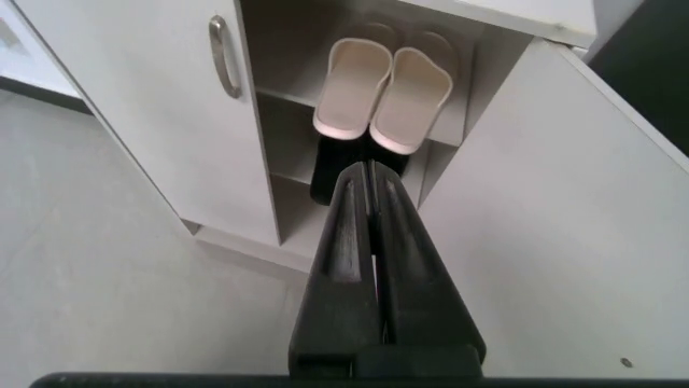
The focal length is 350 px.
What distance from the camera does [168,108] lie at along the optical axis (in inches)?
19.86

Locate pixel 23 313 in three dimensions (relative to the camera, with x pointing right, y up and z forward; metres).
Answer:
(-0.862, -0.327, 0.946)

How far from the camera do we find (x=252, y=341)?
37.19 inches

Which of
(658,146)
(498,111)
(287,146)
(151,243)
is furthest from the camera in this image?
(151,243)

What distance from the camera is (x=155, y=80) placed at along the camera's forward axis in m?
0.458

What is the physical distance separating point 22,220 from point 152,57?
96.7 cm

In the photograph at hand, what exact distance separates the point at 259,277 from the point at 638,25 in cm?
96.1

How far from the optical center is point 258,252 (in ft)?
3.352

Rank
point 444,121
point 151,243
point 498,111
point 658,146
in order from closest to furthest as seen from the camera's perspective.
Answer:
point 658,146 < point 498,111 < point 444,121 < point 151,243

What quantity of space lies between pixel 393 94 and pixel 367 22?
0.180 m

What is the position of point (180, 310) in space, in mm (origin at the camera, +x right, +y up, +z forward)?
(-445, -326, 965)

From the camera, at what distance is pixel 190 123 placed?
0.523 metres

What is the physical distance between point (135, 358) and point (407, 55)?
98.8cm

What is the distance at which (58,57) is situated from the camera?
467mm

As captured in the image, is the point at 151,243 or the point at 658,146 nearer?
the point at 658,146

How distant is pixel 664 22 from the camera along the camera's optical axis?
43.8cm

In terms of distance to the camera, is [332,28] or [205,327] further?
[205,327]

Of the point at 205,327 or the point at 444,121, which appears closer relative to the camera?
the point at 444,121

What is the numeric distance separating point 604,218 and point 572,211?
0.093 ft

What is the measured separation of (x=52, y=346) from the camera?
0.920 meters

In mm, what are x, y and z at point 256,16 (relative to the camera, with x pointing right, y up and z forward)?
(-141, 290, 580)

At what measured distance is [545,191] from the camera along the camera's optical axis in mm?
336

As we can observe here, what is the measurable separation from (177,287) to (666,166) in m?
1.053
